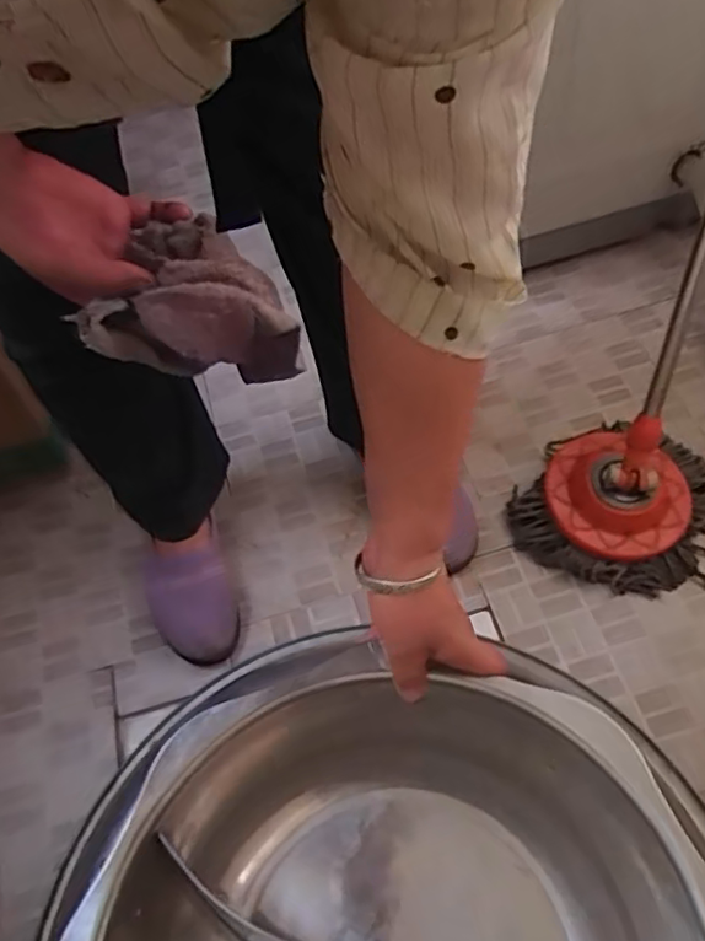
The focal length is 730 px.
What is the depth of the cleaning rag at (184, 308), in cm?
52.2
